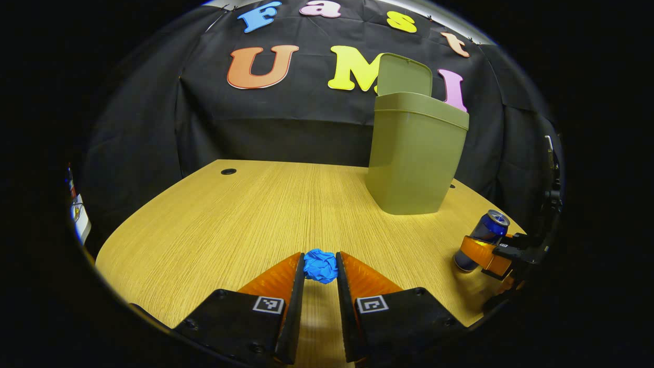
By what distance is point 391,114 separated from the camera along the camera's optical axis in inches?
11.26

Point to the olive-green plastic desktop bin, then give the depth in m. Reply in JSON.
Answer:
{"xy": [414, 154], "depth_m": 0.269}

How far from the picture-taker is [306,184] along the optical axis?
43.3 cm

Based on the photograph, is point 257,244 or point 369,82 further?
point 369,82

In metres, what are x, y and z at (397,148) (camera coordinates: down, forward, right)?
(-0.073, 0.280, 0.129)

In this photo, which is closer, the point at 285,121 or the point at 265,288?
the point at 265,288

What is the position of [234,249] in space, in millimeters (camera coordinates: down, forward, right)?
(106, 195, -132)

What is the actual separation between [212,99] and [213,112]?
7.0 centimetres

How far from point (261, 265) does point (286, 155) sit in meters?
0.508

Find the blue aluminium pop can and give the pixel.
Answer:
(484, 238)

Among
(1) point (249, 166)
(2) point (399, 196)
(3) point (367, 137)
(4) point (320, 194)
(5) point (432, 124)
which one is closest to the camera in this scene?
(5) point (432, 124)

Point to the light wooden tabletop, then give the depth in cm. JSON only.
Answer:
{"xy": [240, 219], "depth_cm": 26.3}

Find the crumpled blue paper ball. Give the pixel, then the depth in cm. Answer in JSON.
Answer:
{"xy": [320, 266], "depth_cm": 11.9}

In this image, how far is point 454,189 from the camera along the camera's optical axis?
50.6 cm

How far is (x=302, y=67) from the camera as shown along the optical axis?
20.05 inches

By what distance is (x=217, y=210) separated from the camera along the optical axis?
27.5 cm

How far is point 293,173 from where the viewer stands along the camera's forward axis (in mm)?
496

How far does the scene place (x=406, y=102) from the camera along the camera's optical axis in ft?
0.770

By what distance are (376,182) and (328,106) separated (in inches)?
16.01

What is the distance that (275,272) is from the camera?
3.98 inches

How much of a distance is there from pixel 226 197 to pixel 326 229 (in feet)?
0.771
